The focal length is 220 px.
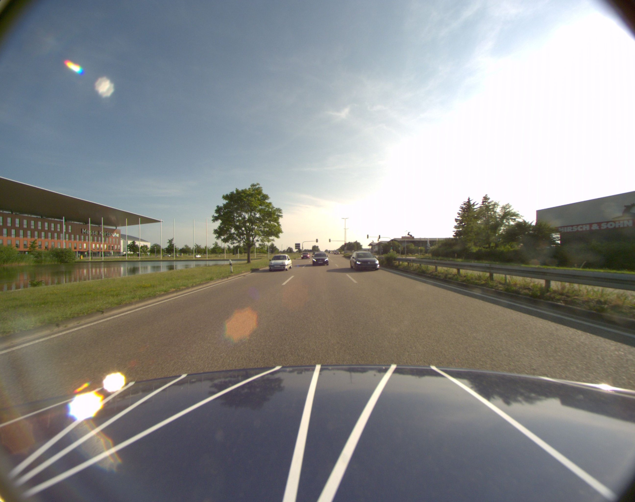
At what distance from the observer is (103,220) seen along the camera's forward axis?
203ft

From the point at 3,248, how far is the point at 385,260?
73493 millimetres

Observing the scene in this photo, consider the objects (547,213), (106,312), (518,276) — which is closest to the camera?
(106,312)

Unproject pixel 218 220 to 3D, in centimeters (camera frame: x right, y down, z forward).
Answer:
(-1629, -530, 3611)

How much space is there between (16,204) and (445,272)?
422 ft

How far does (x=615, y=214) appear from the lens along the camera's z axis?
2934 cm

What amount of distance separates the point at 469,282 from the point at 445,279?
1.27 metres

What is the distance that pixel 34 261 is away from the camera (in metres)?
50.0

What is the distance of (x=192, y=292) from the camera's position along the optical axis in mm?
10070

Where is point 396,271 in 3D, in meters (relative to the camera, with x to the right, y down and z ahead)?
(5.72, 1.31, 16.31)

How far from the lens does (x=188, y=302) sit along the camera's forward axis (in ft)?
26.4

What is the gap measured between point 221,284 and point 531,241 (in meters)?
40.2

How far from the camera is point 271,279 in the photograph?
45.9ft

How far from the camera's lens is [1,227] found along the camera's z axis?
76.2 metres

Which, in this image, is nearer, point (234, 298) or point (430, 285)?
point (234, 298)

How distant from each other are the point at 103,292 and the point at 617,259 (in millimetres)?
41129

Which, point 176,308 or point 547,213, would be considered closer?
point 176,308

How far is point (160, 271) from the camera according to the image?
70.7 feet

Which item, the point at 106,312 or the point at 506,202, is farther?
the point at 506,202

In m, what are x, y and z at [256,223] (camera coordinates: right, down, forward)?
(-9.60, -4.62, 34.15)

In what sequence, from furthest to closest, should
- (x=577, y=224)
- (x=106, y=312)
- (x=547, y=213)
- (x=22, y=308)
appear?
(x=547, y=213), (x=577, y=224), (x=22, y=308), (x=106, y=312)

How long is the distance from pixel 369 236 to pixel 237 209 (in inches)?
1628

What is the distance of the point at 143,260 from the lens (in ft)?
202
